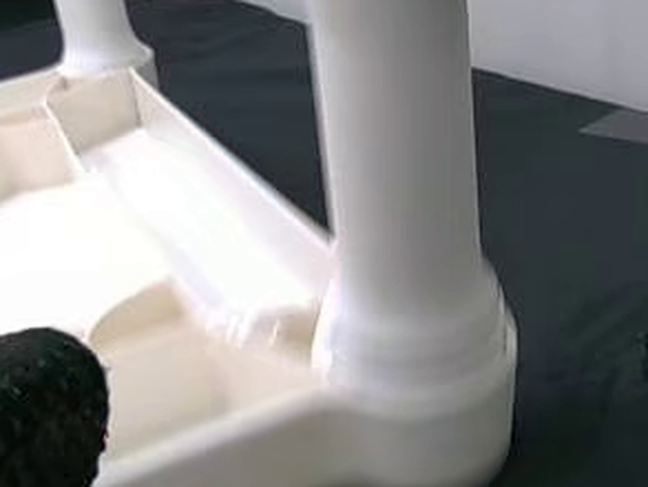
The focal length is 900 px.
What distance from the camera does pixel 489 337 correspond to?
24.1 centimetres

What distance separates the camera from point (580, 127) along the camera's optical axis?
473 mm

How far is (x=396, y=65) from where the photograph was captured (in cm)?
20.4

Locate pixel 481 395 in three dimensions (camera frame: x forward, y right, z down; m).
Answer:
(0.241, 0.042, 0.041)

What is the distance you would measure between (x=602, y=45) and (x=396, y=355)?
359 millimetres

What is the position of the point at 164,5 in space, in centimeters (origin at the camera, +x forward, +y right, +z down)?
(78.1, -13.8, -20.5)

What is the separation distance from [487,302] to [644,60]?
12.78 inches

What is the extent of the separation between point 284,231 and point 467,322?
0.372 feet

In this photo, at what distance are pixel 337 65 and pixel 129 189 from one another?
0.237m

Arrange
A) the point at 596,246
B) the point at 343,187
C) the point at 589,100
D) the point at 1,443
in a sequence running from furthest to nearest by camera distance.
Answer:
the point at 589,100, the point at 596,246, the point at 343,187, the point at 1,443

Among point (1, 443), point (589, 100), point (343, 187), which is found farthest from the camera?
point (589, 100)

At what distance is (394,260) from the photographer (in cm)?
22.7

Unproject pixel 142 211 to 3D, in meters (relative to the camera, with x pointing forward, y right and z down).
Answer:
(0.403, -0.082, -0.014)

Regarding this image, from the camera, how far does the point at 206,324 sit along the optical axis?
27.2cm

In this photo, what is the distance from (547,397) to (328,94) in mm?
130

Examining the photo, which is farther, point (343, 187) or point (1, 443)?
point (343, 187)

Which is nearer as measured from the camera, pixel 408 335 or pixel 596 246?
pixel 408 335

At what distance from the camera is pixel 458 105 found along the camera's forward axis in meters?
0.215

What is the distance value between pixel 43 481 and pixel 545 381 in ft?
0.770

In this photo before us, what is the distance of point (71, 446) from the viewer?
8.8 centimetres

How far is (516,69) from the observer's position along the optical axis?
586 mm

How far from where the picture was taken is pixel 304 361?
259 millimetres

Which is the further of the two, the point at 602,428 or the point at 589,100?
the point at 589,100
